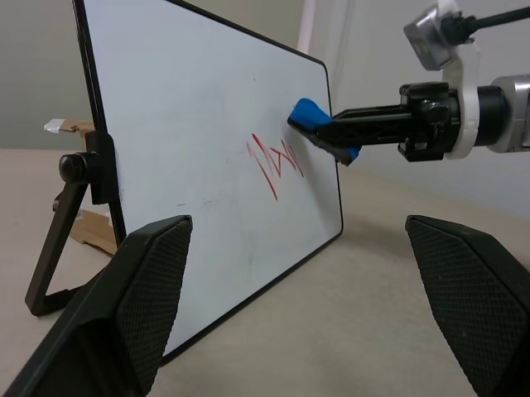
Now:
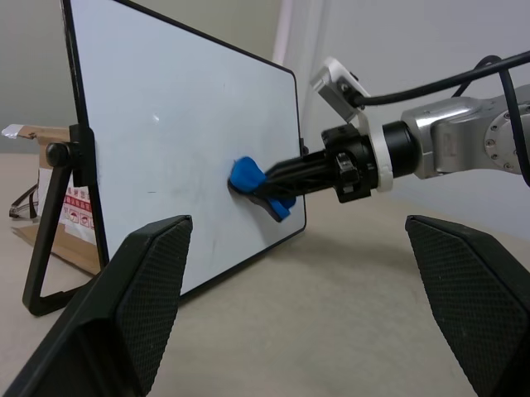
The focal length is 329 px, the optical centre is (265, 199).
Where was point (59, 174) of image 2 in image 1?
moved
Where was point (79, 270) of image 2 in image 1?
hidden
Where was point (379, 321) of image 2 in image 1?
hidden
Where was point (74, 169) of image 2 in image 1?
moved
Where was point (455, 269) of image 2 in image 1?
on the gripper
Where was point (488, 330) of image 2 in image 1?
on the gripper
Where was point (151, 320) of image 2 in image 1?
on the gripper
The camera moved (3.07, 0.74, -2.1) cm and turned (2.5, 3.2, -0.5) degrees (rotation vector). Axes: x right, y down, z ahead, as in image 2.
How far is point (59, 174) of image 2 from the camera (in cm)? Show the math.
Match in image 1: it moved, so can't triangulate
Depth by eye ≈ 19.0 cm
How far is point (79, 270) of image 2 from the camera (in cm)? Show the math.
Match in image 1: hidden, so can't triangulate
Depth by eye ≈ 27.2 cm
